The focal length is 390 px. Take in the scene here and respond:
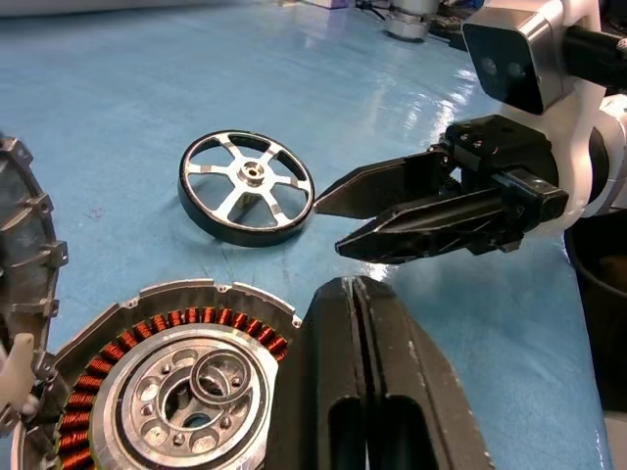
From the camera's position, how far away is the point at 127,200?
24.8 cm

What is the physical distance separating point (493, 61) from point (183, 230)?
0.19m

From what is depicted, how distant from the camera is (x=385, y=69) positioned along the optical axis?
1.826 feet

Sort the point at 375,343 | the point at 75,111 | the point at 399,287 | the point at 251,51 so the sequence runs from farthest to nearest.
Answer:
the point at 251,51 → the point at 75,111 → the point at 399,287 → the point at 375,343

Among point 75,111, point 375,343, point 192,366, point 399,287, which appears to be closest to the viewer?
point 375,343

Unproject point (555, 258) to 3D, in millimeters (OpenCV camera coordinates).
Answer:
(176, 16, 281)

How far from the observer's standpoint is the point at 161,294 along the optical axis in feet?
0.54

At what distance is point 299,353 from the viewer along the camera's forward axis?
0.07m

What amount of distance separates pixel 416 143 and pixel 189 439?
342 millimetres

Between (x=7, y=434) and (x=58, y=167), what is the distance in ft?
0.69

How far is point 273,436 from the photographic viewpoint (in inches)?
2.39

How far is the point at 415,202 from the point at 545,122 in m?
0.07

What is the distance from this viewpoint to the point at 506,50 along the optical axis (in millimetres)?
151

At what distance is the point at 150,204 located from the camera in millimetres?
248

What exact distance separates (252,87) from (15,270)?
366 millimetres

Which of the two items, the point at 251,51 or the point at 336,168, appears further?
the point at 251,51

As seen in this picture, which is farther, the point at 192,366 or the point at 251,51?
the point at 251,51

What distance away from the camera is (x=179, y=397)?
5.32 inches

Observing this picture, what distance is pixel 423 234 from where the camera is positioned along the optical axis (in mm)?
152

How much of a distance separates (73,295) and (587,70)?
242 millimetres

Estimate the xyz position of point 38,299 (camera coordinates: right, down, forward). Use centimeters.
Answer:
(-7.9, 1.8, 10.9)

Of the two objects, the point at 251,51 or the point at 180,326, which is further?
the point at 251,51

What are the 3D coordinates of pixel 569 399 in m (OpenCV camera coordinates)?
(0.128, 0.082, 0.193)
